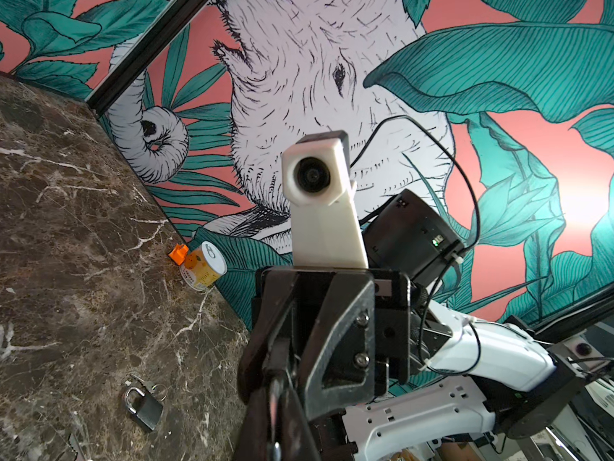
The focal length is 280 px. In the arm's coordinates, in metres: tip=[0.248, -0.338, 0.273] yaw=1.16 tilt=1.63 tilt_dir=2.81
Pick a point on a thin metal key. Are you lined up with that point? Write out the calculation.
Thin metal key: at (273, 454)
Spot straight below the gripper: below the picture
Offset right in the picture ≈ -0.009 m
Offset up in the picture ≈ -0.024 m, ignoring height (the point only appears above the landing spot because of the viewpoint)
Picture right, in the arm's axes = (cos(yaw), sin(yaw)) = (cos(1.16), sin(1.16)) = (0.399, 0.917)
Picture up, in the arm's axes = (-sin(yaw), cos(yaw)) = (-0.917, 0.399)
Move = offset right × picture right + offset up × picture up = -0.009 × (0.399, 0.917) + (-0.024) × (-0.917, 0.399) = (0.018, -0.018) m
Target = tip + move = (0.248, -0.338) + (0.018, -0.018) = (0.266, -0.356) m
Length of the move = √(0.018² + (-0.018)²) = 0.025 m
Lined up (within 0.02 m)? 0.025 ≥ 0.02, so no
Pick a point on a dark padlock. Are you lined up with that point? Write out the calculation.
Dark padlock: at (143, 406)
Spot straight below the gripper: below the picture
Offset right in the picture ≈ 0.062 m
Offset up in the picture ≈ 0.181 m
Picture right, in the arm's axes = (cos(yaw), sin(yaw)) = (cos(1.16), sin(1.16)) = (0.399, 0.917)
Picture up, in the arm's axes = (-sin(yaw), cos(yaw)) = (-0.917, 0.399)
Move = offset right × picture right + offset up × picture up = 0.062 × (0.399, 0.917) + 0.181 × (-0.917, 0.399) = (-0.141, 0.129) m
Target = tip + move = (0.248, -0.338) + (-0.141, 0.129) = (0.107, -0.209) m
Length of the move = √((-0.141)² + 0.129²) = 0.191 m
Lined up (within 0.02 m)? 0.191 ≥ 0.02, so no
